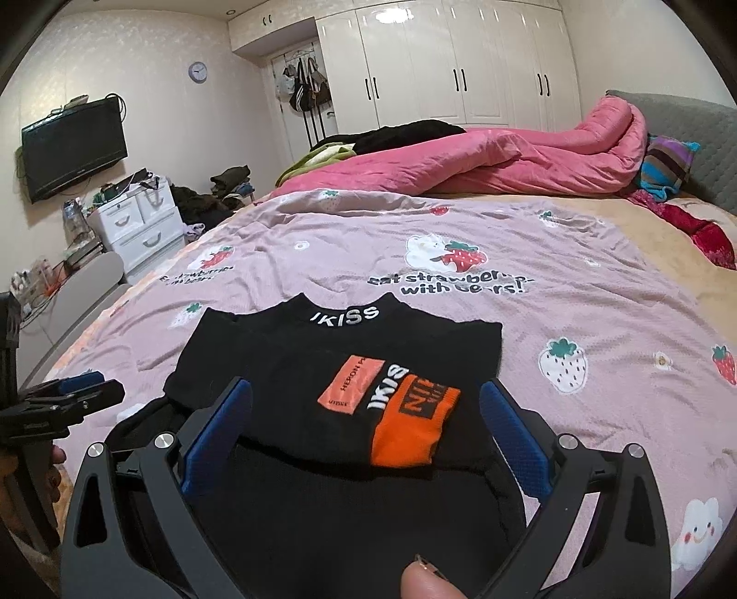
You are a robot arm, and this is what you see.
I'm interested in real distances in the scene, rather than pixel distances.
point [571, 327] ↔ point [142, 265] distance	1849 mm
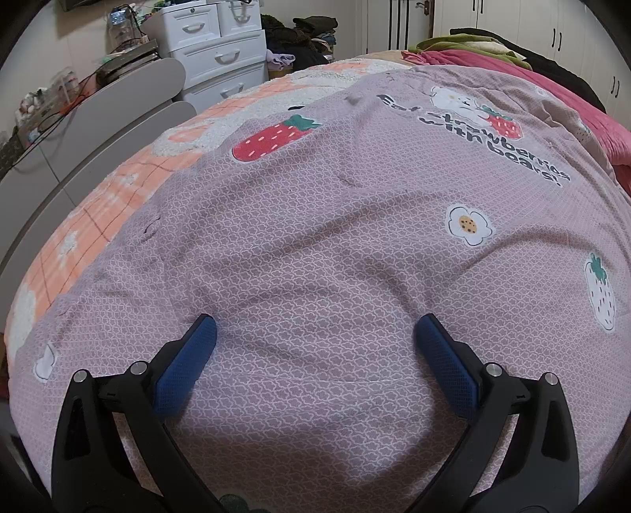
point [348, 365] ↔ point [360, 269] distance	44 mm
